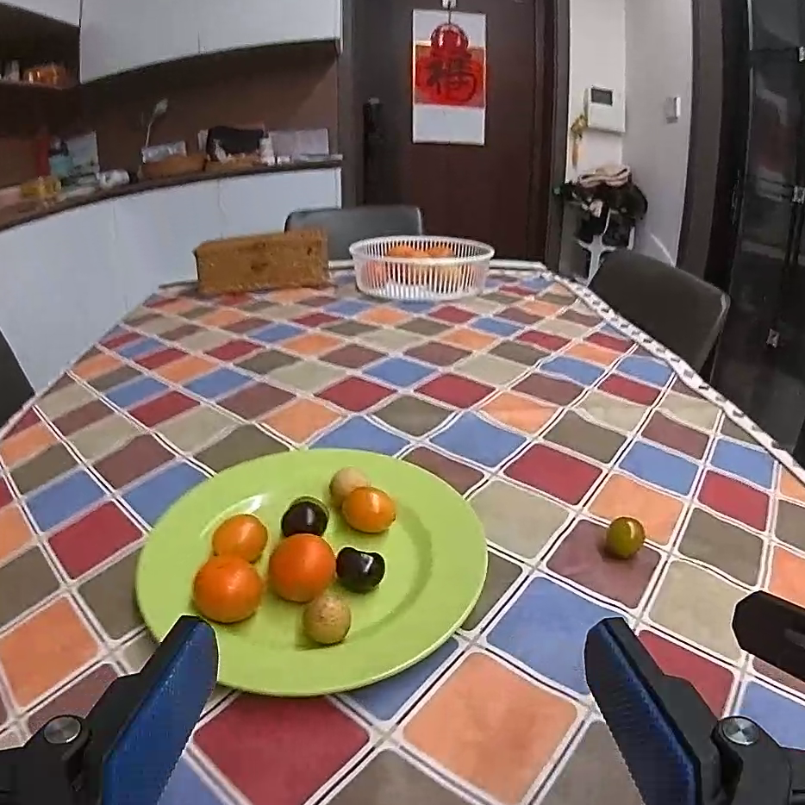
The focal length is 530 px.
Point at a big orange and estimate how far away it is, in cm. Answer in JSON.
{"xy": [303, 562], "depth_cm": 29.1}
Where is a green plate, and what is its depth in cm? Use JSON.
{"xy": [433, 550], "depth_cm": 33.3}
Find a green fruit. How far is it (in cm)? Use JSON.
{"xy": [624, 539], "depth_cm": 33.4}
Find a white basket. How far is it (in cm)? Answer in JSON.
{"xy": [380, 274], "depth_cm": 83.4}
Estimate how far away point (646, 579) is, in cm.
32.4
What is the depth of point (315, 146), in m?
1.809
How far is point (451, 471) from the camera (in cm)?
42.9
